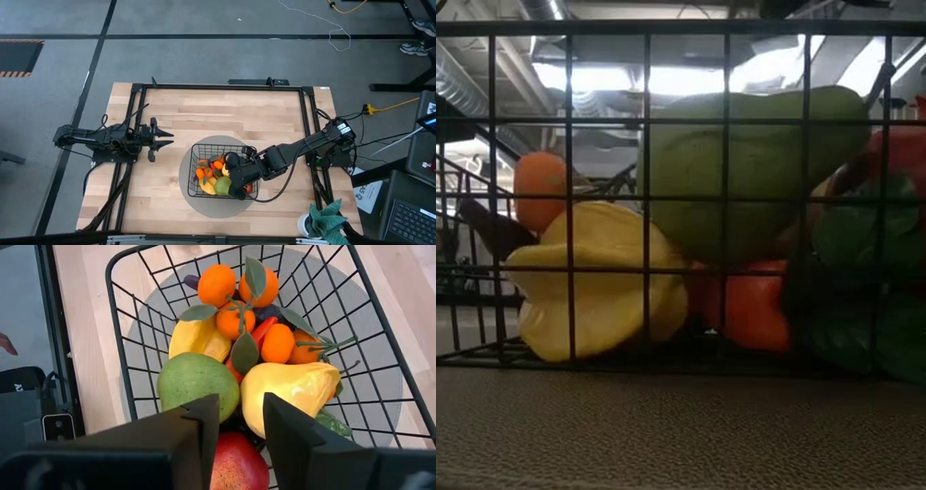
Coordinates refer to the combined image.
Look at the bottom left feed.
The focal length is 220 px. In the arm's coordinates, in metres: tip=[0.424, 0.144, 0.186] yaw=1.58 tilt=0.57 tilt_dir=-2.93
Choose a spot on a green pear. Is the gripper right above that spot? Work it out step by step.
Green pear: at (198, 384)
Where the gripper would land: (244, 408)
Offset right in the image ≈ -0.037 m
Offset up in the image ≈ 0.019 m
Image right, in the arm's axes = (cos(yaw), sin(yaw)) = (cos(1.58), sin(1.58)) = (-0.009, 1.000)
Image up, in the arm's axes = (-sin(yaw), cos(yaw)) = (-1.000, -0.009)
Move = offset right × image right + offset up × image up = -0.037 × (-0.009, 1.000) + 0.019 × (-1.000, -0.009) = (-0.019, -0.037) m
Goal = tip + move = (0.424, 0.144) + (-0.019, -0.037) = (0.405, 0.107) m
Distance to move = √((-0.019)² + (-0.037)²) = 0.042 m
Lined up (within 0.02 m)? 0.042 ≥ 0.02, so no
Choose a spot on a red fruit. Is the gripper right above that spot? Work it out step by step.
Red fruit: at (235, 463)
Where the gripper would land: (244, 408)
Offset right in the image ≈ -0.008 m
Offset up in the image ≈ -0.046 m
Image right, in the arm's axes = (cos(yaw), sin(yaw)) = (cos(1.58), sin(1.58)) = (-0.009, 1.000)
Image up, in the arm's axes = (-sin(yaw), cos(yaw)) = (-1.000, -0.009)
Move = offset right × image right + offset up × image up = -0.008 × (-0.009, 1.000) + (-0.046) × (-1.000, -0.009) = (0.046, -0.008) m
Goal = tip + move = (0.424, 0.144) + (0.046, -0.008) = (0.470, 0.136) m
Distance to move = √(0.046² + (-0.008)²) = 0.047 m
Lined up (within 0.02 m)? 0.047 ≥ 0.02, so no
